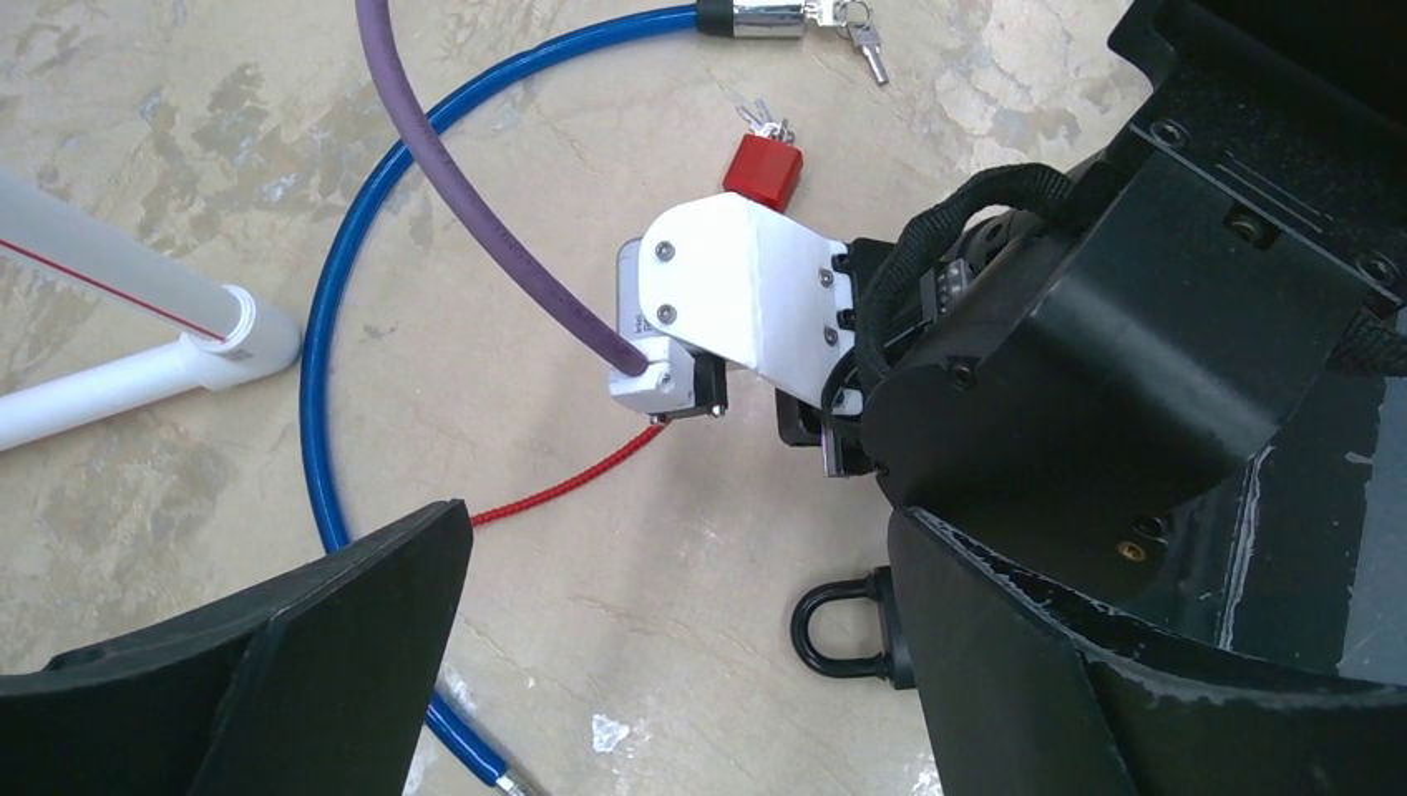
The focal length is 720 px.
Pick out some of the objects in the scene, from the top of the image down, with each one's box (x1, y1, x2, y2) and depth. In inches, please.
1. silver key: [846, 22, 889, 86], 15.8 in
2. red padlock: [723, 134, 803, 212], 14.4 in
3. white plastic pipe: [0, 171, 242, 342], 9.2 in
4. white plastic pipe: [0, 287, 300, 451], 13.3 in

